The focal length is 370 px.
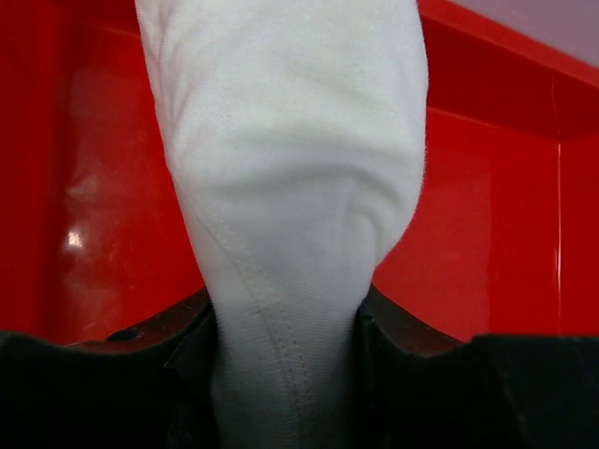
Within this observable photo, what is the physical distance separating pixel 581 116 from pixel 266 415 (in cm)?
31.6

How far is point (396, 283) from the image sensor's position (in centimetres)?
24.7

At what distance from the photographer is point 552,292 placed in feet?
1.06

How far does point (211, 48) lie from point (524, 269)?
1.017ft

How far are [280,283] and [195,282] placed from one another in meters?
0.11

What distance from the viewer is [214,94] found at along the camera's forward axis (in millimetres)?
83

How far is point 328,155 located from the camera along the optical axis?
86 mm

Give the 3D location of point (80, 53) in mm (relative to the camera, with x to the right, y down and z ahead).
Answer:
(-99, -74, 159)

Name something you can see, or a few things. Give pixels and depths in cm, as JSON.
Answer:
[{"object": "red tray", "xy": [487, 215], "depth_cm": 28.4}, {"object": "rolled white t-shirt", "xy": [290, 159], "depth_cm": 8.4}]

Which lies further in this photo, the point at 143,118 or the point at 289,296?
the point at 143,118

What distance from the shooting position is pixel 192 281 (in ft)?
0.60

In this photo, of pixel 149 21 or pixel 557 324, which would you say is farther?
pixel 557 324

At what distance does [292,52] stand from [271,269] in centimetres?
5.1

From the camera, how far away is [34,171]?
148mm

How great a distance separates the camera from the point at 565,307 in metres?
0.32

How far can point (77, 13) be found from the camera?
0.15m

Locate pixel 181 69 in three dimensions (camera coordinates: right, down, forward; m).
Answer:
(-0.030, -0.037, 0.088)

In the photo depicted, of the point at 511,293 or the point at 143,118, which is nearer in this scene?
the point at 143,118
